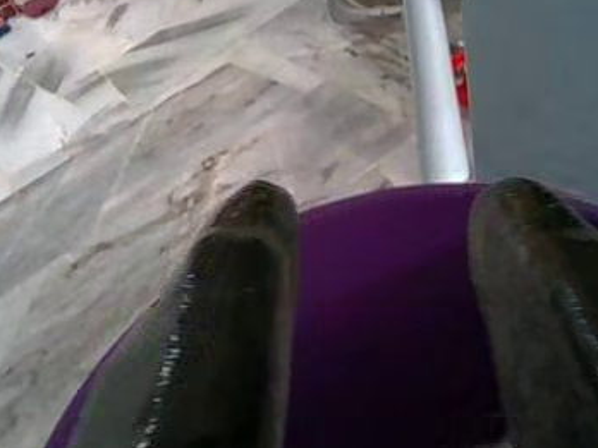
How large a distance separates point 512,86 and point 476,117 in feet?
0.136

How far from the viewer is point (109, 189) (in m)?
1.474

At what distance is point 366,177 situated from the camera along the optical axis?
4.131 ft

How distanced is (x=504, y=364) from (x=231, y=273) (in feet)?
0.119

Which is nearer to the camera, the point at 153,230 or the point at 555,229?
the point at 555,229

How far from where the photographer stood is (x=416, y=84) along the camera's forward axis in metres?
1.032

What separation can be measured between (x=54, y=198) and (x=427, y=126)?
852 mm

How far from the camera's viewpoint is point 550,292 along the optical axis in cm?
7.1

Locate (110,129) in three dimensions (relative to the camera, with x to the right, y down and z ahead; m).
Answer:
(-0.442, -0.225, 1.643)

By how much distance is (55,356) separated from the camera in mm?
1188

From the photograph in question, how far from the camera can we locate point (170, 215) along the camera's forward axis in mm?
1351

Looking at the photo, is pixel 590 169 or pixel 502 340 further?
pixel 590 169

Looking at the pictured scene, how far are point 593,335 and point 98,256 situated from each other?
4.357 ft

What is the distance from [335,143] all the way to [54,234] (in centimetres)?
59.1

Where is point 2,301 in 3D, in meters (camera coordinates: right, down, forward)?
(-0.546, 0.139, 1.323)

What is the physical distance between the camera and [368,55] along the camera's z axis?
1.542 m

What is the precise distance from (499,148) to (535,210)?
37.7 centimetres

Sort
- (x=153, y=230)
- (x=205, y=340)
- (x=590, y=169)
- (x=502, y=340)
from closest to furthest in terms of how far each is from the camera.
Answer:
(x=205, y=340) < (x=502, y=340) < (x=590, y=169) < (x=153, y=230)

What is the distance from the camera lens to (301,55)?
162.9 centimetres

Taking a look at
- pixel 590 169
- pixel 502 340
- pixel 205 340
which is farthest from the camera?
pixel 590 169

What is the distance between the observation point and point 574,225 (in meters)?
0.078

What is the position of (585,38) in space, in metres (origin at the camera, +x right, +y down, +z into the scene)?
(0.147, -0.095, 0.346)

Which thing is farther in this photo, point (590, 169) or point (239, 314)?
point (590, 169)
